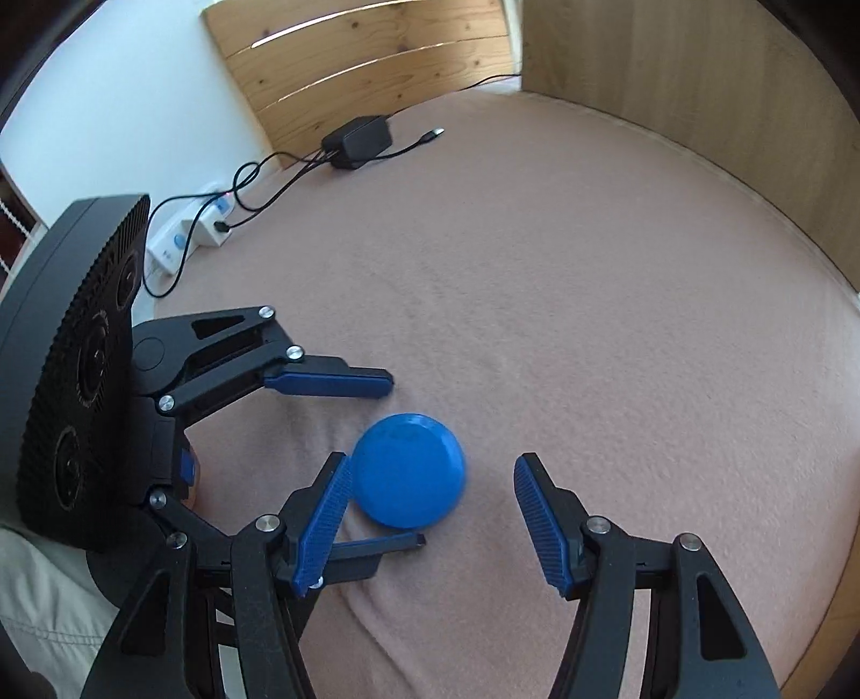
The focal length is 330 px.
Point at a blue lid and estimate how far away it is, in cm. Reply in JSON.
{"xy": [407, 462], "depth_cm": 12.9}
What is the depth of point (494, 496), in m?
0.130
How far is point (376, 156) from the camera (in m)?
0.294
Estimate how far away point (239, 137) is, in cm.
27.4
